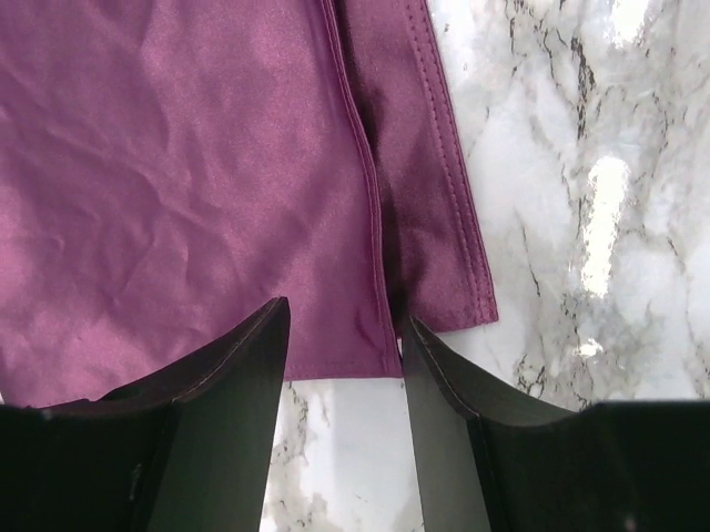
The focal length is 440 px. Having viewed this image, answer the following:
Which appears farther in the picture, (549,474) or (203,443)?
(203,443)

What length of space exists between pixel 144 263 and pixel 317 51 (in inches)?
4.84

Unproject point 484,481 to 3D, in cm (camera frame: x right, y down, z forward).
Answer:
(1.6, 2.7, 5.5)

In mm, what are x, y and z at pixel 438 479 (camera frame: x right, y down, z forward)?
(15, 39, 80)

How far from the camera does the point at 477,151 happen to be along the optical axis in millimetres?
151

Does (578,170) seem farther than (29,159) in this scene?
No

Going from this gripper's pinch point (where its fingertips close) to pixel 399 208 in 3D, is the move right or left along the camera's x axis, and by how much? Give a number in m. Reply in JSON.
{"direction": "right", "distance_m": 0.022}

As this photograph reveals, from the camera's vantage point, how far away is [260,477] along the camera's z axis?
0.372 ft

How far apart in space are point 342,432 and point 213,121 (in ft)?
0.477

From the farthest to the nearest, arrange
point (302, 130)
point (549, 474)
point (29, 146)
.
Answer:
point (29, 146), point (302, 130), point (549, 474)

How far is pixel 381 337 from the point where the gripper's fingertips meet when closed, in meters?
0.032

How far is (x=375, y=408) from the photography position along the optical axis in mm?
189

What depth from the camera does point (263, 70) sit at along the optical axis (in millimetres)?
162

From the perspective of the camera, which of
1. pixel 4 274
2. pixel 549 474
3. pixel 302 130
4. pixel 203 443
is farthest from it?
pixel 4 274

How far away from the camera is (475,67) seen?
0.144 metres

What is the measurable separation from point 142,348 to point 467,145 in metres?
0.180

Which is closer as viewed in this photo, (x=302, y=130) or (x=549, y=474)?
(x=549, y=474)

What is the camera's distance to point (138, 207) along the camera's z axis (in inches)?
7.66

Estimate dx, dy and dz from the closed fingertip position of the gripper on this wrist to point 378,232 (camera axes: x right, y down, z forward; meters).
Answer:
(0.014, -0.033, 0.012)

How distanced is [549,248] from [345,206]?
2.98 inches

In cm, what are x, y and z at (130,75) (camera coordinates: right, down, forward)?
(-9.4, -8.1, 17.8)

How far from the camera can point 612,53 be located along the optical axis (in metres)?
0.133

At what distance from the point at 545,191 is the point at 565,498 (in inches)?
5.07

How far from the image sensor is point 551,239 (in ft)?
0.498

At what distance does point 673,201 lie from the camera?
0.454 ft

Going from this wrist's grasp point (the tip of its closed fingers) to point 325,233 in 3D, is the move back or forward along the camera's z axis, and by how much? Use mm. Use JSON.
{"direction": "forward", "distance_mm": 23}

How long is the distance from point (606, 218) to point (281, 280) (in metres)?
0.124
